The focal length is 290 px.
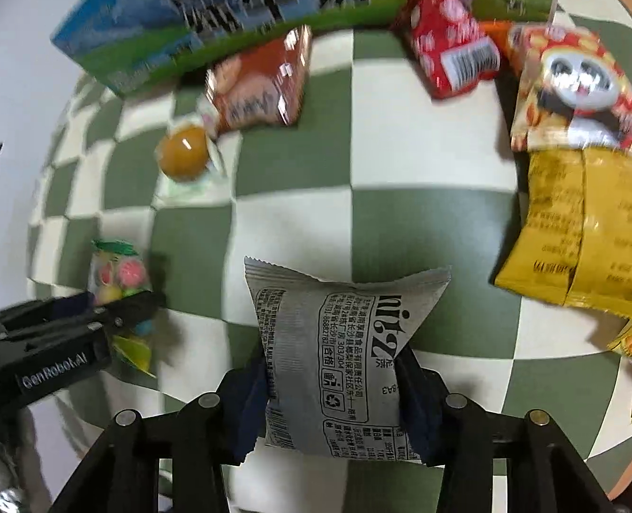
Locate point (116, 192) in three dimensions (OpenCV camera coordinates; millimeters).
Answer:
(-176, -58, 210)

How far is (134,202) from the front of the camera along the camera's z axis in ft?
0.660

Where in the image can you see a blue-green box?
[220,10]

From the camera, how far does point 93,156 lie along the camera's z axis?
231 millimetres

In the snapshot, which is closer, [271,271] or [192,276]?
[271,271]

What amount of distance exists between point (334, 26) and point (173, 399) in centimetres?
28.1

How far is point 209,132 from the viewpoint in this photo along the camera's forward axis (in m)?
0.182

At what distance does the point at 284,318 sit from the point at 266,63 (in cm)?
16.5

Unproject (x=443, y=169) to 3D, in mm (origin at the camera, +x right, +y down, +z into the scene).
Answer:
(66, -46, 137)

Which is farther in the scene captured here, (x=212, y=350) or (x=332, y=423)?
(x=212, y=350)

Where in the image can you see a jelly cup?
(182,152)

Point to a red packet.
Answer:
(447, 50)

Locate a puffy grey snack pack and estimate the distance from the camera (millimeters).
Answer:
(341,355), 94 millimeters

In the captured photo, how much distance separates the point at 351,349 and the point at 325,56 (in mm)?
182

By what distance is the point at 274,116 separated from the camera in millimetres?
161

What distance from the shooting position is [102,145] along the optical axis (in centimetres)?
22.9

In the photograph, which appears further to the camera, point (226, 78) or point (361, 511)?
point (226, 78)

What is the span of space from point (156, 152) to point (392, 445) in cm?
24.5

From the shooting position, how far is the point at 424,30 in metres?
0.122

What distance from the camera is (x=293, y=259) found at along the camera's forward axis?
0.511 ft

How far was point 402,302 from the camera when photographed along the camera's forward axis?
3.73 inches

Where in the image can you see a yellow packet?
(589, 232)
